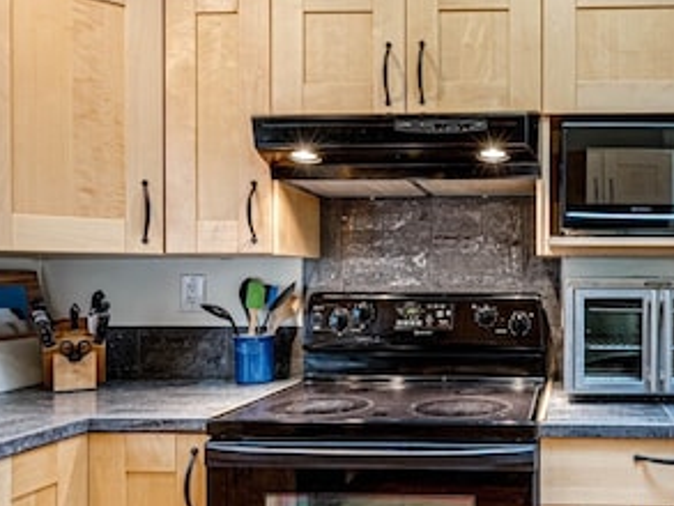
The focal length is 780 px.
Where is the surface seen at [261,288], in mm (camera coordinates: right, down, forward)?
(-220, 113, 2455)

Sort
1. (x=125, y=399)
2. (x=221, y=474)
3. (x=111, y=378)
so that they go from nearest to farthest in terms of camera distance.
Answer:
1. (x=221, y=474)
2. (x=125, y=399)
3. (x=111, y=378)

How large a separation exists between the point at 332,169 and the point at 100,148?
1.99ft

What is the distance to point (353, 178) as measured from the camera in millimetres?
2167

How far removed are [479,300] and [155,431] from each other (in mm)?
957

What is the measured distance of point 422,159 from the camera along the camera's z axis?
2.01 meters

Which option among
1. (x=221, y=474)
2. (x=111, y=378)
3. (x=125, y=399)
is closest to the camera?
(x=221, y=474)

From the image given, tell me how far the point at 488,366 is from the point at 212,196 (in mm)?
912

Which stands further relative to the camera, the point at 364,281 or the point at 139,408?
the point at 364,281

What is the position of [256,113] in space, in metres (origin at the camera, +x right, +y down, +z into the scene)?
(-0.20, -0.37, 2.22)

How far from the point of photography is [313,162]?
2.12 m

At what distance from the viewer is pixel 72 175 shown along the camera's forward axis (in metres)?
2.18

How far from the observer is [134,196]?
2.25 meters

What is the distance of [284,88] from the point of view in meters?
2.19

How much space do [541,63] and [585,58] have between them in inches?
4.5

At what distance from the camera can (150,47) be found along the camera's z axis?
229 cm

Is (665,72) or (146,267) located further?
(146,267)

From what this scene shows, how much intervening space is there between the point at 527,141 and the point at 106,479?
128 centimetres

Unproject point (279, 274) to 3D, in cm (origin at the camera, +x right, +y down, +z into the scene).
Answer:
(-17, 7, 251)

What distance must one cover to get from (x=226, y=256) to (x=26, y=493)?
89cm

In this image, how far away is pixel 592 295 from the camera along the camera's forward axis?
1942 millimetres

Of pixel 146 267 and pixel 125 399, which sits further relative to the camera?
pixel 146 267

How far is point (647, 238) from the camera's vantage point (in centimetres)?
190
